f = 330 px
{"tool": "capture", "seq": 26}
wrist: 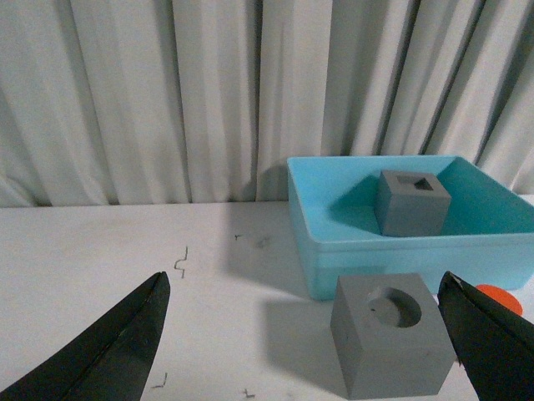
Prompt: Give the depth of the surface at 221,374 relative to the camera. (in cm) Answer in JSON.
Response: {"value_cm": 35}

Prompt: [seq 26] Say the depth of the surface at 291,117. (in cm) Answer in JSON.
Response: {"value_cm": 54}

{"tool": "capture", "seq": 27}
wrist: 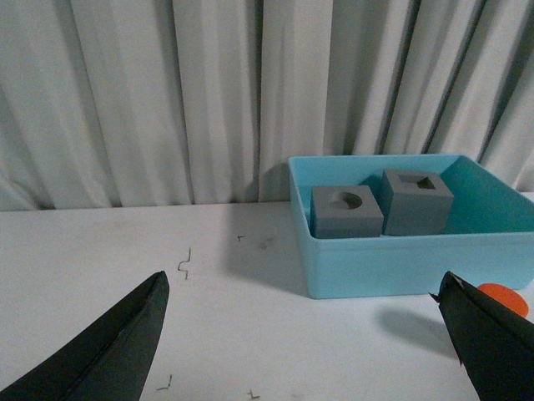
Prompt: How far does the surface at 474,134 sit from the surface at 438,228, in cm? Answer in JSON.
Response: {"value_cm": 22}

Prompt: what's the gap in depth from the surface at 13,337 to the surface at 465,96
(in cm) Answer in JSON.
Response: {"value_cm": 16}

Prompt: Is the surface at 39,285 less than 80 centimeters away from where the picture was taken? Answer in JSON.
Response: {"value": true}

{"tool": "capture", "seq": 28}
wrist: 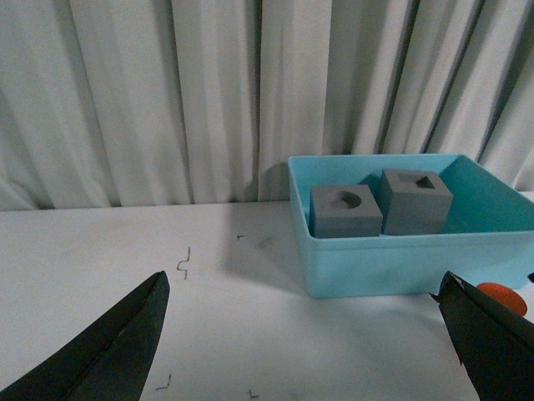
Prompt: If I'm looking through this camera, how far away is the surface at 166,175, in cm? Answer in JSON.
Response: {"value_cm": 60}

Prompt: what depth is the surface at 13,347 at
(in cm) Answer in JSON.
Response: {"value_cm": 38}

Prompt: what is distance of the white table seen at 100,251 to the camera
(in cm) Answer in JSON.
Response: {"value_cm": 52}

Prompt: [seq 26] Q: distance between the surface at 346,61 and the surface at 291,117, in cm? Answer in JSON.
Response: {"value_cm": 12}

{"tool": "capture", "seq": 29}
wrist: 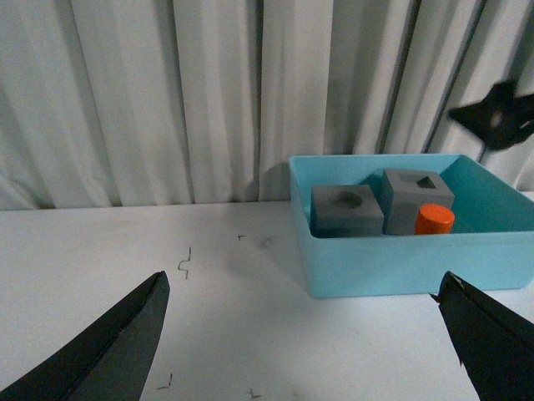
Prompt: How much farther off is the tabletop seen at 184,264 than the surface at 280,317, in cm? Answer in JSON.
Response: {"value_cm": 8}

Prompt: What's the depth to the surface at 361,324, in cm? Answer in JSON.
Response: {"value_cm": 40}

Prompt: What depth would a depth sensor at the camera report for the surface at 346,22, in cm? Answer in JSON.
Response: {"value_cm": 48}

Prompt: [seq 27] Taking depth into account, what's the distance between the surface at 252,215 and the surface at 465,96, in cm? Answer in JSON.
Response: {"value_cm": 41}

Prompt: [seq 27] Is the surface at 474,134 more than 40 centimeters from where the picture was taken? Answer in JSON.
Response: {"value": true}

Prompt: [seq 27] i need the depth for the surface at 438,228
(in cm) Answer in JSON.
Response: {"value_cm": 52}

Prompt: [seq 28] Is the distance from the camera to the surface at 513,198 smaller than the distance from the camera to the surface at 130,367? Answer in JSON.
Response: {"value": false}

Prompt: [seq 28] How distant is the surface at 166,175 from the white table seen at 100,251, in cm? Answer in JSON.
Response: {"value_cm": 17}

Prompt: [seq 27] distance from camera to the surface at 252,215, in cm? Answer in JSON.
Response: {"value_cm": 60}

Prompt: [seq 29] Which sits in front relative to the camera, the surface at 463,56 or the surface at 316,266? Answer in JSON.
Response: {"value": "surface at 316,266"}

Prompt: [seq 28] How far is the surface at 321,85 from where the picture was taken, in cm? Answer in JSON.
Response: {"value_cm": 52}

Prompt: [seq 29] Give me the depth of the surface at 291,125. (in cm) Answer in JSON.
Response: {"value_cm": 55}

